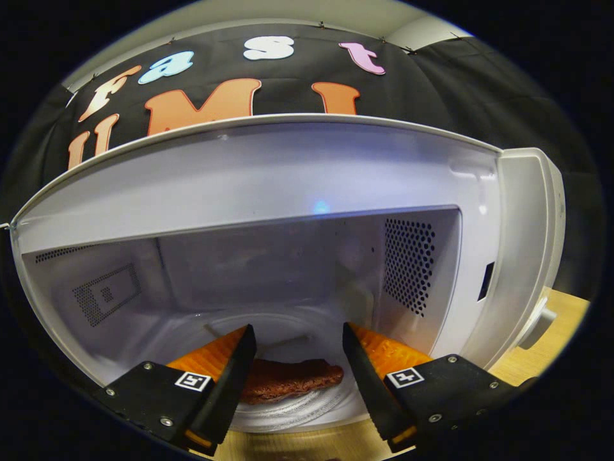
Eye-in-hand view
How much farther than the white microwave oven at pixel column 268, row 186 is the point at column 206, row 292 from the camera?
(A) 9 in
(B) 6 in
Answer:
A
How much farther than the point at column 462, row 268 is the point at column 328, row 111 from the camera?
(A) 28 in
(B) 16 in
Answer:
B
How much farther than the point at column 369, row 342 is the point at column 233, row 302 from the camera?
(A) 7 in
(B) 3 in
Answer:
A
